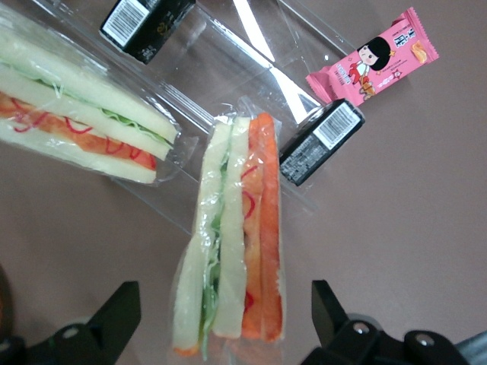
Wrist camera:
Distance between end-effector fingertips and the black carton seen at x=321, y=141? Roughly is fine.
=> 5 inches
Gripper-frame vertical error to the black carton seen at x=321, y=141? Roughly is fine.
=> 3 inches up
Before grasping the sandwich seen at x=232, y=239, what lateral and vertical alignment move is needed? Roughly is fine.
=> 0 inches right, then 1 inch up
